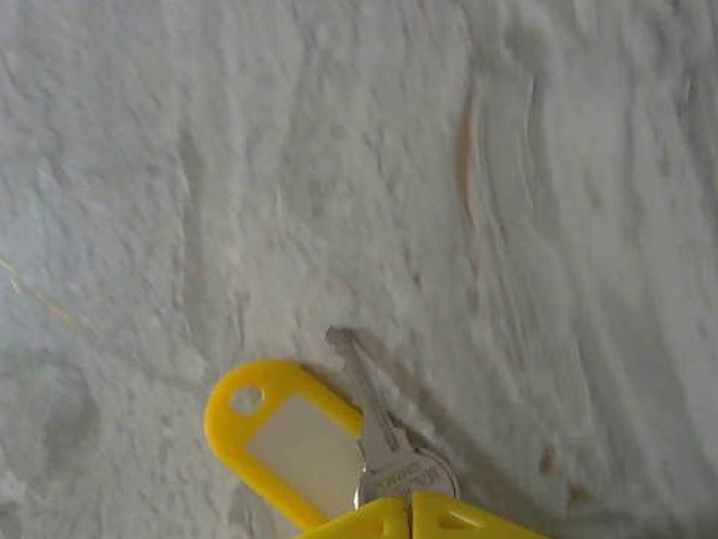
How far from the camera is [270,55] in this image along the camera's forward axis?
120 millimetres

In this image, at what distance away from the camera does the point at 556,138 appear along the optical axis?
4.00 inches

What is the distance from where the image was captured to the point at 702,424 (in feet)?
0.297

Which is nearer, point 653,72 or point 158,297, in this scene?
point 653,72

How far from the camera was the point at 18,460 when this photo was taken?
13.3cm

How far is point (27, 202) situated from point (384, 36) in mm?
87

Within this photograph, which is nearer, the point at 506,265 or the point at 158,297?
the point at 506,265

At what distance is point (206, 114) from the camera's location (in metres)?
0.124

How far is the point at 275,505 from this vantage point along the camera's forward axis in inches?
4.43

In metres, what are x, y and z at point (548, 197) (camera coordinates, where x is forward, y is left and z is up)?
(0.101, -0.033, 0.013)

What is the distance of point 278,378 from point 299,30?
0.068 m

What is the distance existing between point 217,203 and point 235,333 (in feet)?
0.087

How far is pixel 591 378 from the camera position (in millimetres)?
97

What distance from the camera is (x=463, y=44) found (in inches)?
4.26

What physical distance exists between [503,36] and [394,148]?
2.8 cm

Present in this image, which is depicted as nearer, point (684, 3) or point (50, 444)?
point (684, 3)

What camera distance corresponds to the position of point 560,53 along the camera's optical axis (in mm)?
103

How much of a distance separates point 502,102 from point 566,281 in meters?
0.034

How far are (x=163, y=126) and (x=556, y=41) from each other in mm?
80

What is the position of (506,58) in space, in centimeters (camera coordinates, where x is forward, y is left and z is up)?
(10.5, -2.7, 3.8)

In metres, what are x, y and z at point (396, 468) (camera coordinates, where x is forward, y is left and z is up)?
(0.104, -0.007, -0.036)
